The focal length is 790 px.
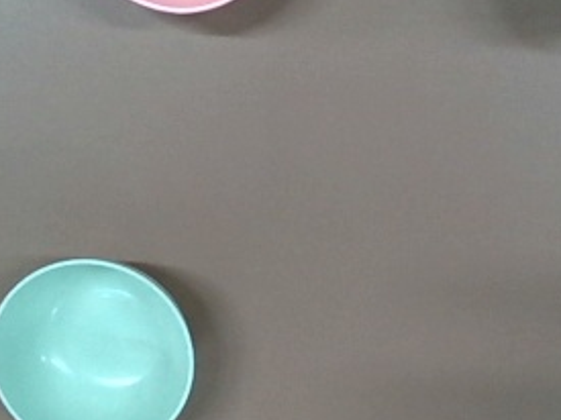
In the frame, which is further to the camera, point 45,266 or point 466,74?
point 45,266

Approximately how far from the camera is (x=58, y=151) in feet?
1.792

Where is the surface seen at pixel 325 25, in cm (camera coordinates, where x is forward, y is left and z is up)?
(52.4, -3.0, 12.1)

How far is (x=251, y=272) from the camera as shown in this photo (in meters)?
0.553

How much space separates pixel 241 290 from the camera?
21.86 inches

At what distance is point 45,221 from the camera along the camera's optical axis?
555mm

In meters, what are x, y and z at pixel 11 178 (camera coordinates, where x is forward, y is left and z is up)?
(0.551, 0.186, 0.021)

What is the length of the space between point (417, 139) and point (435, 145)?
0.013m

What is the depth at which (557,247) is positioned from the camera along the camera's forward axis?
53.9 cm

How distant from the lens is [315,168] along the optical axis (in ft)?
1.770

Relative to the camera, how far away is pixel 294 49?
0.528 metres

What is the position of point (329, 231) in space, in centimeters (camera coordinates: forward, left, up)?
(54.5, -3.4, -1.5)

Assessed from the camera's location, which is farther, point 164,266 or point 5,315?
point 164,266

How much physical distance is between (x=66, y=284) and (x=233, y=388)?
139 millimetres

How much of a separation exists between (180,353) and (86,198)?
0.411 feet

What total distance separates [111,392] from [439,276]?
0.809 feet

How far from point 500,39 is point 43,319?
0.360 m

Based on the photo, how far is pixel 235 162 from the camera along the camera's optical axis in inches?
21.31

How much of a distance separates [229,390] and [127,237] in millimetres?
132

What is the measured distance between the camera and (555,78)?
1.714 feet
